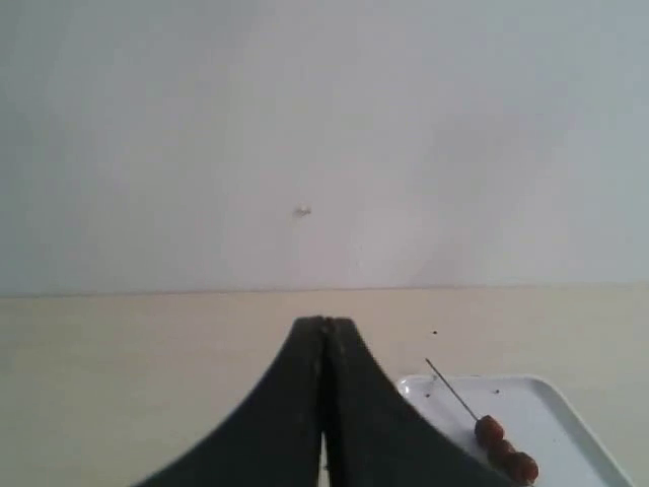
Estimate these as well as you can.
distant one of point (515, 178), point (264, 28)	Point (515, 178).
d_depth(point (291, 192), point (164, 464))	22 cm.
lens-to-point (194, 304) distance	66 cm.
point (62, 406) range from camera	48 cm.
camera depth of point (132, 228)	63 cm.
